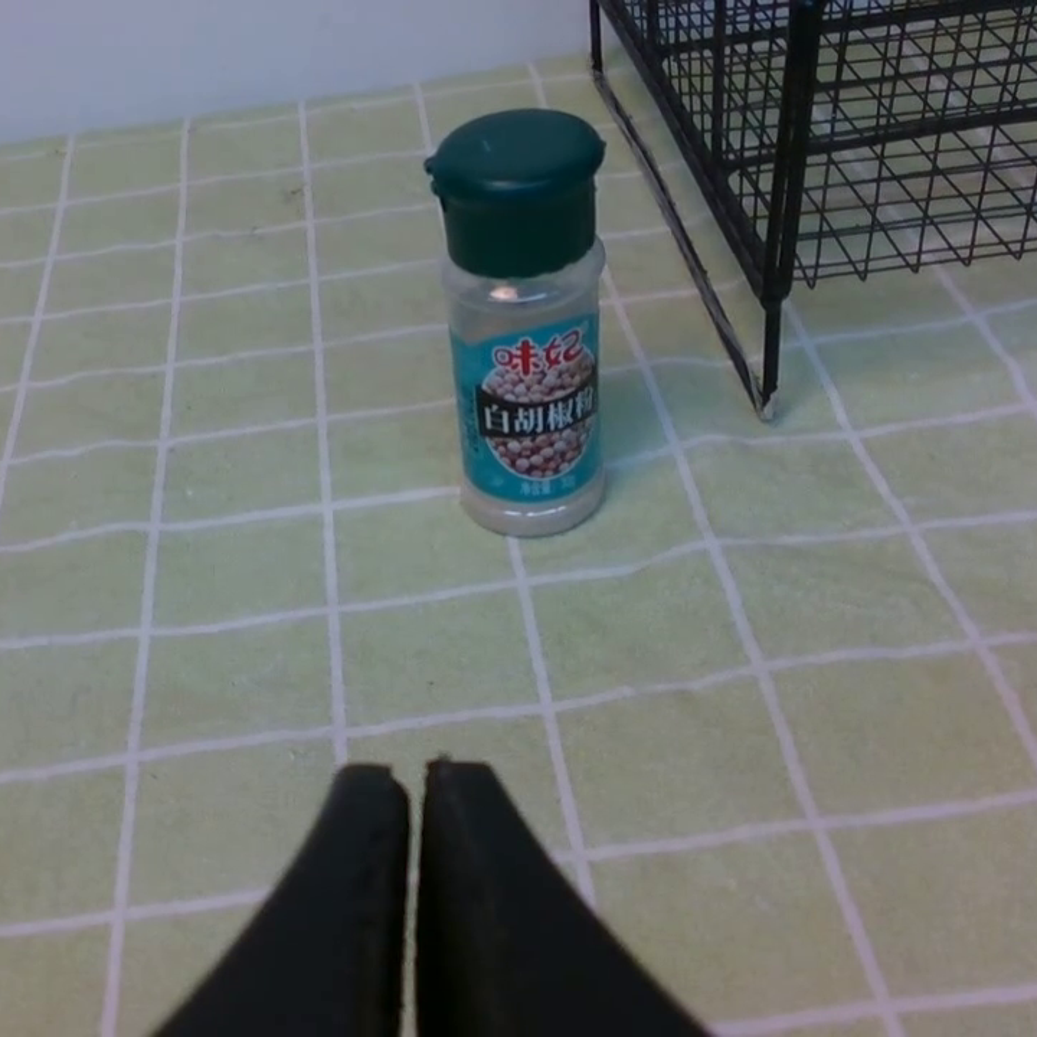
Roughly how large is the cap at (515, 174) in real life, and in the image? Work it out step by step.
Real size: about 3.8 cm
Edges: (515, 110), (515, 277)
Apparent size = 277 - 110 = 167 px
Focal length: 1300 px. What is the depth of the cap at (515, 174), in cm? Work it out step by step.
Distance = focal length * real size / apparent size = 1300 * 3.8 / 167 = 29.6 cm
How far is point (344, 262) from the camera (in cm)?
45.1
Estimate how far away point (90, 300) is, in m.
0.453
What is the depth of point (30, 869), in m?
0.281
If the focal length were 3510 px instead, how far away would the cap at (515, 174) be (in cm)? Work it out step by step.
Distance = focal length * real size / apparent size = 3510 * 3.8 / 167 = 79.9 cm
